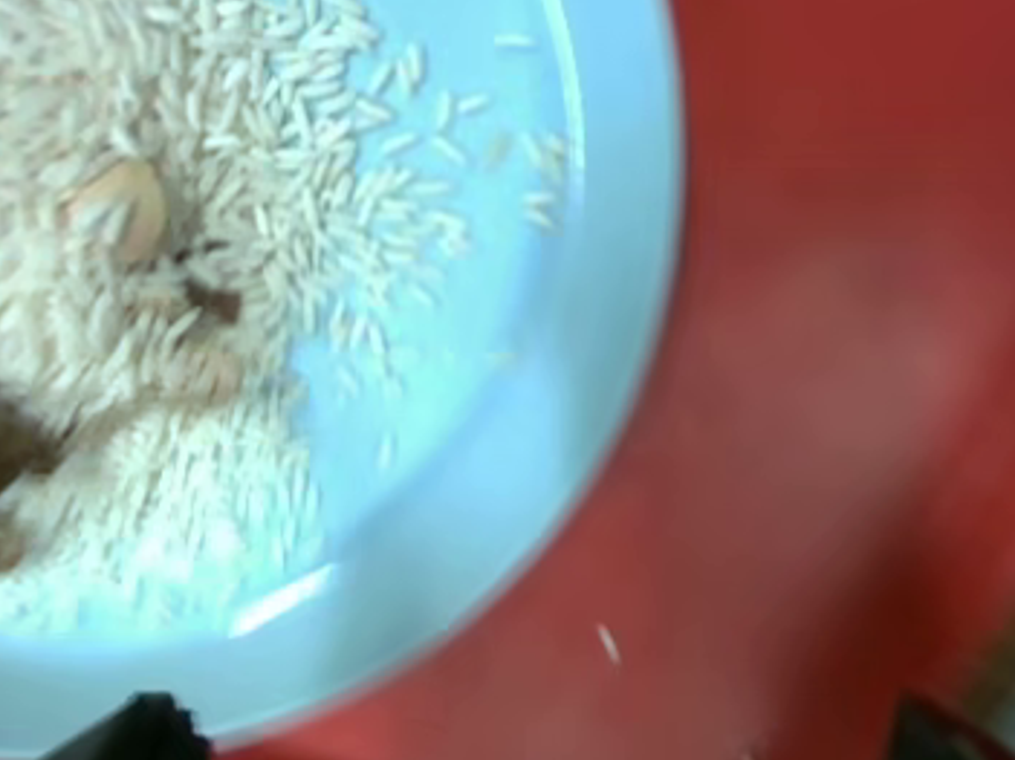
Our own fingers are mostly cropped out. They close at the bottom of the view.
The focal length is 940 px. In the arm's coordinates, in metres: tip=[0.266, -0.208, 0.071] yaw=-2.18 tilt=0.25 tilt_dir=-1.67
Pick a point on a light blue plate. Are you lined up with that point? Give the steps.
Light blue plate: at (536, 336)
Going straight down, the gripper lands at: (439, 457)
Error right in the picture ~ 0.018 m
Error up in the picture ~ 0.022 m
Picture right, in the arm's axes = (cos(yaw), sin(yaw)) = (cos(-2.18), sin(-2.18)) = (-0.572, -0.820)
Picture up, in the arm's axes = (-sin(yaw), cos(yaw)) = (0.820, -0.572)
Move = error right * picture right + error up * picture up = 0.018 * (-0.572, -0.820) + 0.022 * (0.820, -0.572) = (0.008, -0.027) m
New position = tip + move = (0.266, -0.208) + (0.008, -0.027) = (0.274, -0.235) m
Distance to move = sqrt(0.008**2 + (-0.027)**2) = 0.028 m
Lined up (within 0.02 m)? 0.028 >= 0.02, so no
